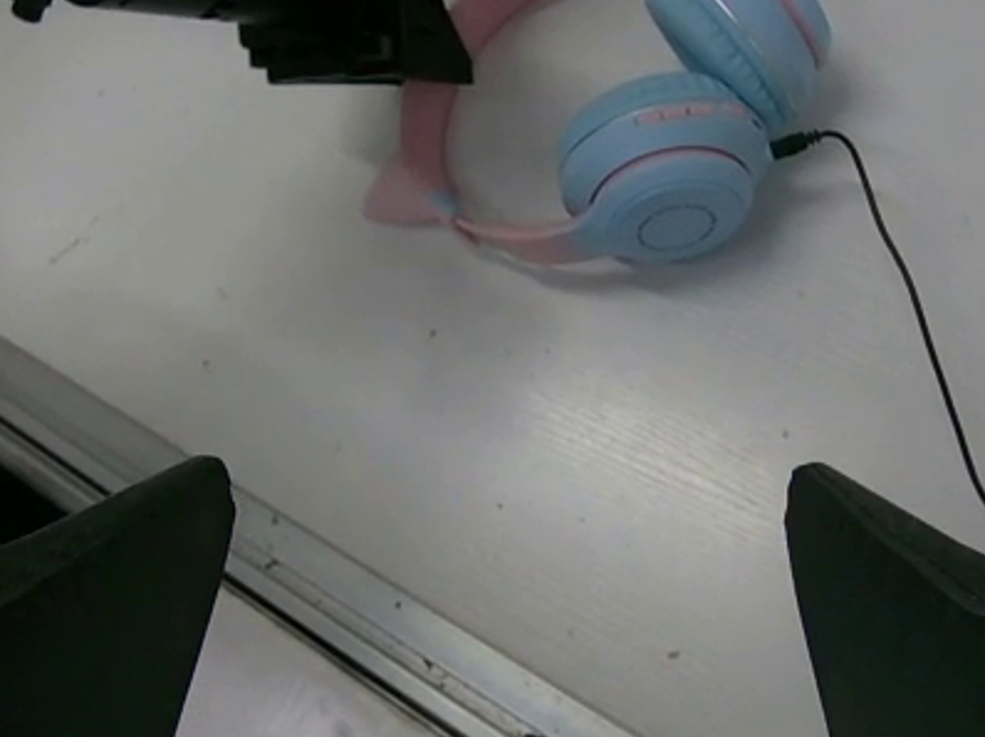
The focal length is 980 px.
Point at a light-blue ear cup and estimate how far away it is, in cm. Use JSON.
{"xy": [664, 157], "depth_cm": 37.8}
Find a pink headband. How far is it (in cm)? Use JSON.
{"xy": [412, 194], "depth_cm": 50.3}
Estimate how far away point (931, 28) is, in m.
0.436
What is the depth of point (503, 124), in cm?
49.9
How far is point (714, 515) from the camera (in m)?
0.403
